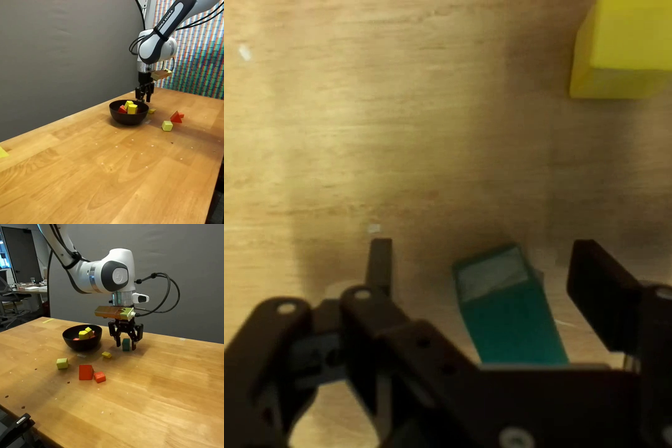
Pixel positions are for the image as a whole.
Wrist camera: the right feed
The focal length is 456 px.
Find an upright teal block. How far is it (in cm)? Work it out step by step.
Position in the image: (513, 317)
Opposite edges: (466, 328), (547, 301)
Span in the image = √((547 − 466)² + (328 − 301)²) = 85 px
True span ≈ 2.7 cm
Depth = focal length × true span / span in the image = 456 × 2.7 / 85 = 14.5 cm
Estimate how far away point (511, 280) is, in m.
0.148
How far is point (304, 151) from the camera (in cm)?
16.7
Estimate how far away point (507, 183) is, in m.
0.169
